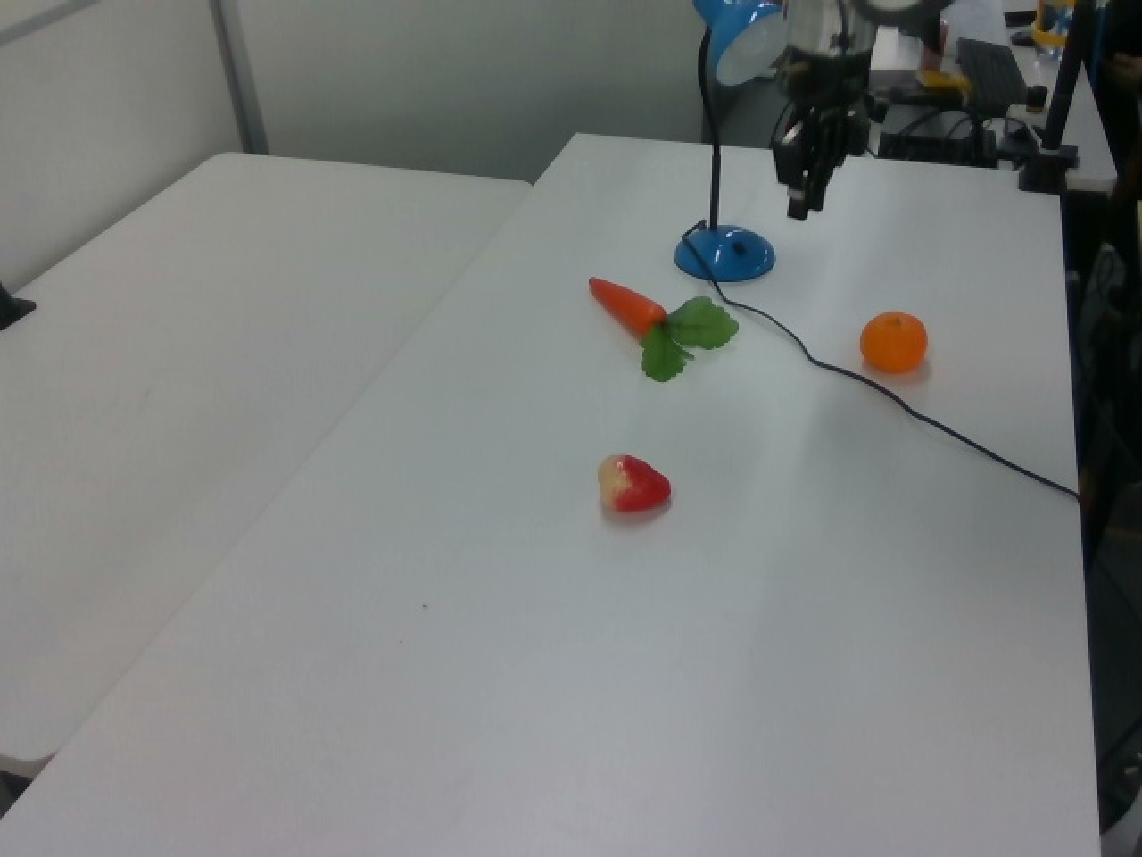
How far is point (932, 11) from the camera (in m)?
0.90
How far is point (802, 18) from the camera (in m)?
1.03
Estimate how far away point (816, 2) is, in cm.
101.1
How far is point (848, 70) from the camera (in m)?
1.05
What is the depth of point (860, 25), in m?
1.02
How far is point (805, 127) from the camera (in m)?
1.08
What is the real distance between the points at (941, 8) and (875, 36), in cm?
14.9
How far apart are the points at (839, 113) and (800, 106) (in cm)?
6.3
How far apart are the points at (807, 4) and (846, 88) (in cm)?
9.0
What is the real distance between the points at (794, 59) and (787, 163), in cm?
9.8
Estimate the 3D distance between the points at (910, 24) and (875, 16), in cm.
3.2
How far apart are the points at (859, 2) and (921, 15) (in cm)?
5.8
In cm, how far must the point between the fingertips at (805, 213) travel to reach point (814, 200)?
1.7
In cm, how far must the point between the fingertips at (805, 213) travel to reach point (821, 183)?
3.5
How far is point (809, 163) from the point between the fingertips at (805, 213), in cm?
7.1
